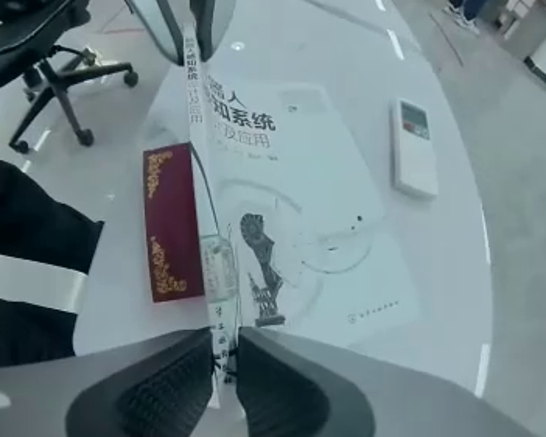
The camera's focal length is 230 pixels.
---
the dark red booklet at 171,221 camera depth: 200 millimetres
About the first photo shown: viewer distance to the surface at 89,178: 681 millimetres
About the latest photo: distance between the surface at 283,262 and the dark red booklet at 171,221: 115 millimetres
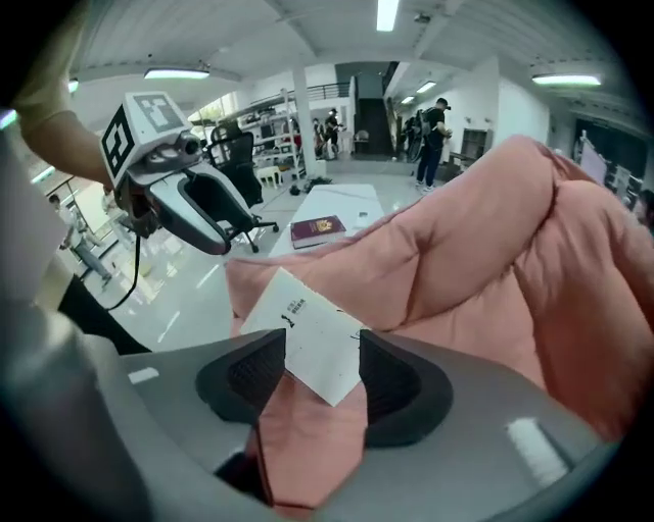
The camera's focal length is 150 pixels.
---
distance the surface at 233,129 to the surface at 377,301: 1736 millimetres
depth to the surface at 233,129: 1064 millimetres
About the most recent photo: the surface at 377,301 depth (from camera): 249 millimetres
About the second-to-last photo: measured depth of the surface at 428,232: 276 millimetres
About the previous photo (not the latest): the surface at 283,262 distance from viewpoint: 235 millimetres
